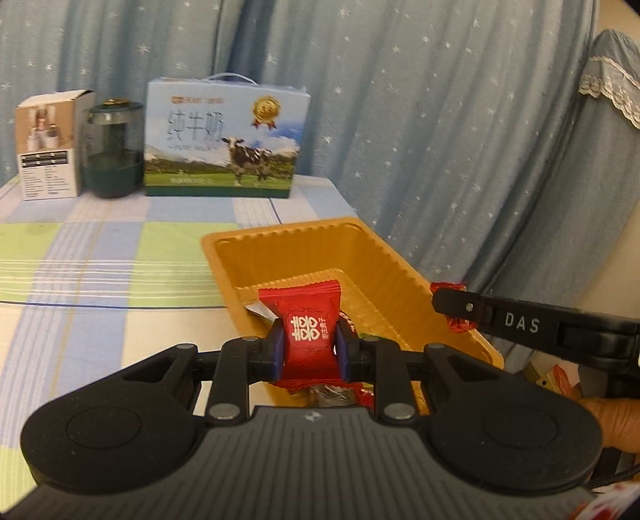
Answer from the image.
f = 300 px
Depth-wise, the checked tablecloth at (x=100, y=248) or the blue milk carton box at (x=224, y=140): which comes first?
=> the checked tablecloth
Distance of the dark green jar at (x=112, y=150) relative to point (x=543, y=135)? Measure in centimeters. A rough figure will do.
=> about 139 centimetres
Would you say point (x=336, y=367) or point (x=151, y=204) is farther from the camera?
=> point (x=151, y=204)
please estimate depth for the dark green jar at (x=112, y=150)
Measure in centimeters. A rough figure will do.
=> about 39 centimetres
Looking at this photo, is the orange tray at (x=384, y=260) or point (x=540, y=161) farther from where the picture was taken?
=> point (x=540, y=161)
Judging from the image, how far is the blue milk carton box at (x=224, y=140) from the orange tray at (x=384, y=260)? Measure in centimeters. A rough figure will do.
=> about 33 centimetres
